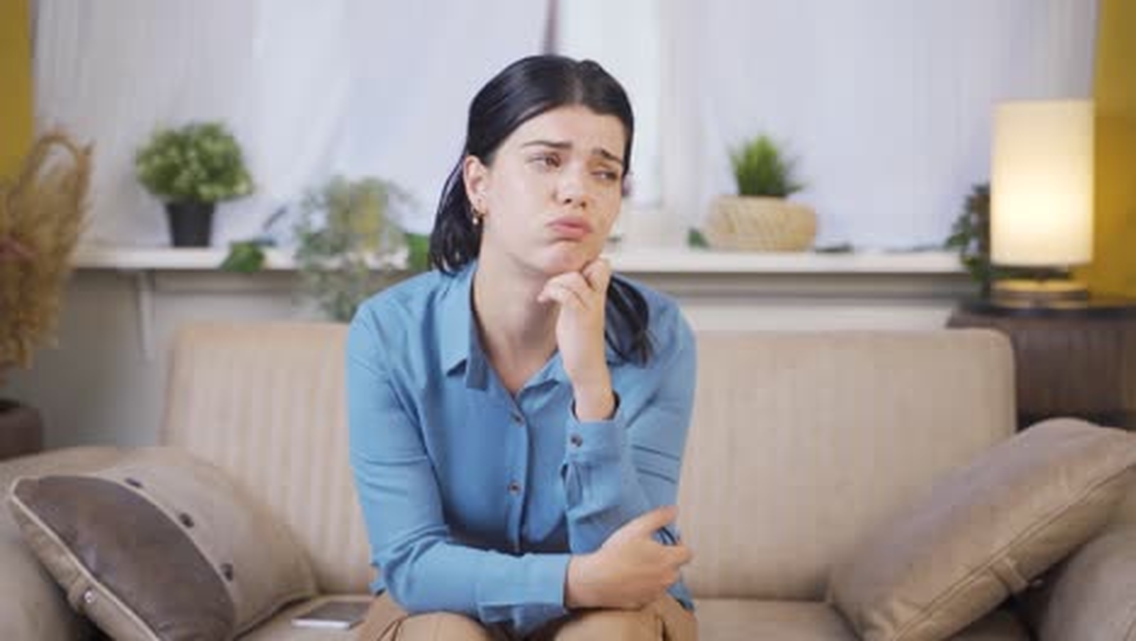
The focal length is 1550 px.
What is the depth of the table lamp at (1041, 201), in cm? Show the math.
Edge pixels: (1042, 100), (1041, 305)
Actual size ≈ 36.7 cm
Size in pixels = √((1042 - 1041)² + (305 - 100)²) = 205 px
Depth = focal length × actual size / size in pixels = 1550 × 36.7 / 205 = 277.5 cm
